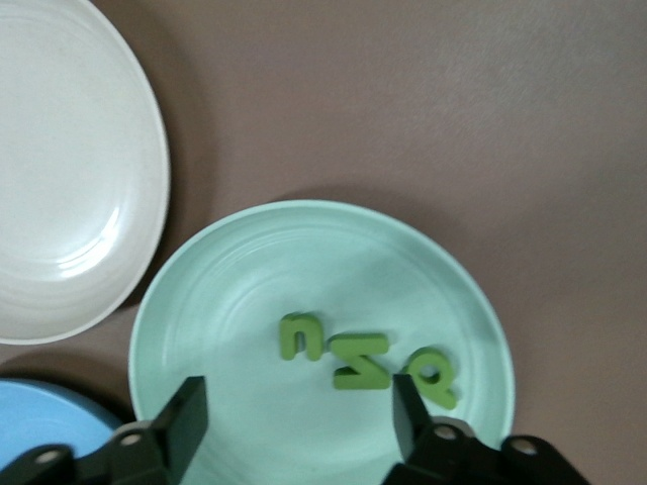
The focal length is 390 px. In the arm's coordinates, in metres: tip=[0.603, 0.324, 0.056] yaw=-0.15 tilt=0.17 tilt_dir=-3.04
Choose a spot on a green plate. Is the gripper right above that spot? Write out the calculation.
Green plate: pixel (340, 263)
Spot straight below the gripper: (321, 337)
Gap right in the image: about 0.010 m
Gap up in the image: about 0.042 m
Image right, in the arm's axes = (cos(yaw), sin(yaw)) = (cos(-0.15), sin(-0.15)) = (0.989, -0.149)
Image up, in the arm's axes = (-sin(yaw), cos(yaw)) = (0.149, 0.989)
Move = gap right * image right + gap up * image up = 0.010 * (0.989, -0.149) + 0.042 * (0.149, 0.989) = (0.016, 0.040) m
Target = tip + move = (0.603, 0.324) + (0.016, 0.040) = (0.619, 0.364) m
Distance to move = sqrt(0.016^2 + 0.040^2) = 0.043 m
Lined up (within 0.02 m)? 0.043 >= 0.02, so no
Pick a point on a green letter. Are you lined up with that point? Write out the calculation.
Green letter: pixel (365, 374)
Spot straight below the gripper: (321, 337)
Gap right in the image: about 0.024 m
Gap up in the image: about -0.020 m
Image right, in the arm's axes = (cos(yaw), sin(yaw)) = (cos(-0.15), sin(-0.15)) = (0.989, -0.149)
Image up, in the arm's axes = (-sin(yaw), cos(yaw)) = (0.149, 0.989)
Move = gap right * image right + gap up * image up = 0.024 * (0.989, -0.149) + (-0.020) * (0.149, 0.989) = (0.021, -0.023) m
Target = tip + move = (0.603, 0.324) + (0.021, -0.023) = (0.624, 0.301) m
Distance to move = sqrt(0.021^2 + (-0.023)^2) = 0.031 m
Lined up (within 0.02 m)? 0.031 >= 0.02, so no
